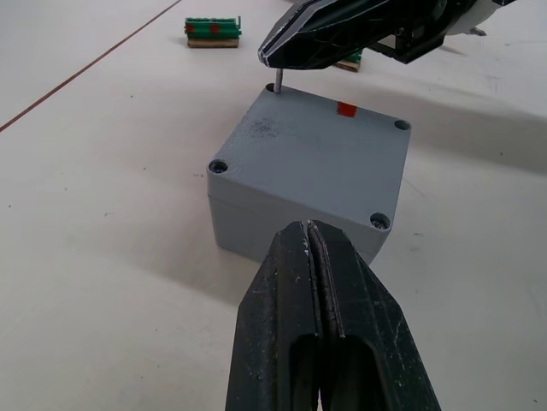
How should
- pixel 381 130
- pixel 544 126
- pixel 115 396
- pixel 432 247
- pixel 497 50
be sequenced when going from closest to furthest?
pixel 115 396 → pixel 381 130 → pixel 432 247 → pixel 544 126 → pixel 497 50

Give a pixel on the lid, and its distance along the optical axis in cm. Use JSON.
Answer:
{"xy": [311, 155], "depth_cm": 14.4}

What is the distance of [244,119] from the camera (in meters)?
0.153

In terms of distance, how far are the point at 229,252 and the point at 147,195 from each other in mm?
59

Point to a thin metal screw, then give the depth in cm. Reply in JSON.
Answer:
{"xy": [279, 85], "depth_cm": 16.4}

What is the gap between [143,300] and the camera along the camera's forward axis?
0.153 metres

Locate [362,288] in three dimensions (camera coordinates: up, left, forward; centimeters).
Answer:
(-1.6, -1.8, 6.6)

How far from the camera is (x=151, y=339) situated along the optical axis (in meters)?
0.144

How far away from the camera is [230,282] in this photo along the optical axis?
0.533ft

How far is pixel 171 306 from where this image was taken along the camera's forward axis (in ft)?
0.502

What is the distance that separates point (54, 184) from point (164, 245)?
78 millimetres

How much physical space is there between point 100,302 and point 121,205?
5.4 centimetres

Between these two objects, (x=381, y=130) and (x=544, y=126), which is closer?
(x=381, y=130)

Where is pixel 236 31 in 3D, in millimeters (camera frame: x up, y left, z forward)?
(150, 32, 288)

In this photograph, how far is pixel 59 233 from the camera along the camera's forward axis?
17.0cm

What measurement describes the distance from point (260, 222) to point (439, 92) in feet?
0.750

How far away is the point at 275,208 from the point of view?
13.3cm

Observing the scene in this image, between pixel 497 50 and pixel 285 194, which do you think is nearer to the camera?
pixel 285 194

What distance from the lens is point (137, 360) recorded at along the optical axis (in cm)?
13.8
